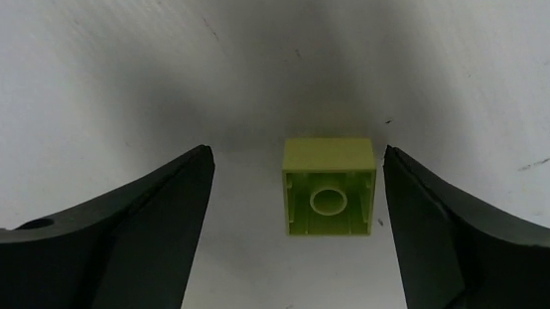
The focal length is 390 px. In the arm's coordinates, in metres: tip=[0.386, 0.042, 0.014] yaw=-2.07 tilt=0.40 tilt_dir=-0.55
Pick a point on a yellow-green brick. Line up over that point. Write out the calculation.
Yellow-green brick: pixel (328, 186)
Going straight down, the gripper lands at: (297, 153)
Offset right in the image ≈ 0.011 m
Offset up in the image ≈ 0.000 m
Image right, in the arm's axes = (cos(yaw), sin(yaw)) = (cos(-2.07), sin(-2.07)) = (-0.479, -0.878)
Image up, in the arm's axes = (-sin(yaw), cos(yaw)) = (0.878, -0.479)
Move = offset right · image right + offset up · image up = 0.011 · (-0.479, -0.878) + 0.000 · (0.878, -0.479) = (-0.005, -0.010) m
New position = tip + move = (0.386, 0.042) + (-0.005, -0.010) = (0.381, 0.032) m
Length of the move = √((-0.005)² + (-0.010)²) = 0.011 m
Lined up already (within 0.02 m)? 0.011 < 0.02, so yes
